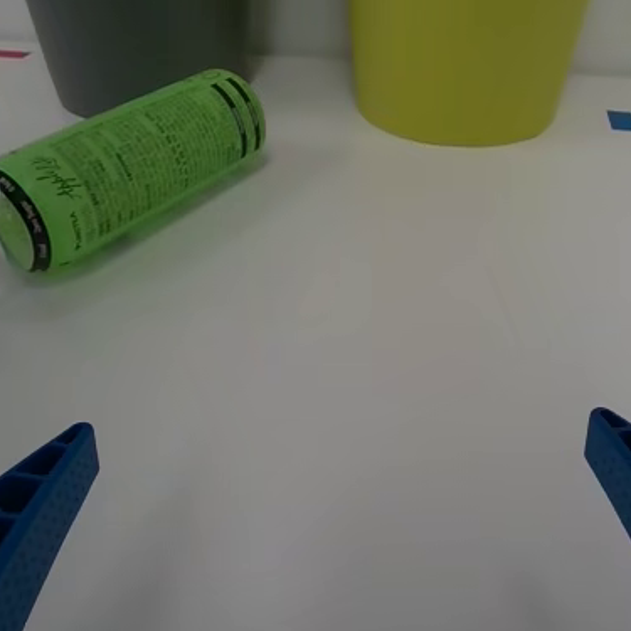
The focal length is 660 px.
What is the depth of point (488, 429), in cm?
26.1
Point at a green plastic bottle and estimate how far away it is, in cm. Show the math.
Pixel: (71, 196)
Endpoints: (70, 126), (118, 236)
Size in pixels = √((118 − 70)² + (236 − 126)²) = 120 px
Physical size ≈ 6.1 cm
Depth = focal length × physical size / size in pixels = 660 × 6.1 / 120 = 33.5 cm
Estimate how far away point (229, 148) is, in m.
0.393
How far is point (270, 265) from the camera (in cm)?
35.1
